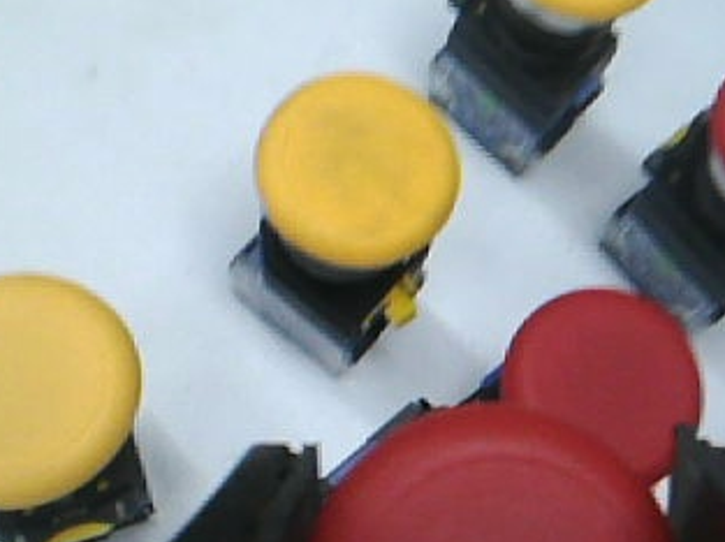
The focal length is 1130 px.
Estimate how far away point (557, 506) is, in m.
0.112
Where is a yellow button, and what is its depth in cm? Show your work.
Location: (15, 387)
Edges: (16, 276), (16, 508)
Size in pixels = 508 - 276 = 232 px
Physical size ≈ 3.8 cm
Depth = focal length × physical size / size in pixels = 1130 × 3.8 / 232 = 18.5 cm
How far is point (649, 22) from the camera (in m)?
0.329
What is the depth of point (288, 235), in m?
0.208
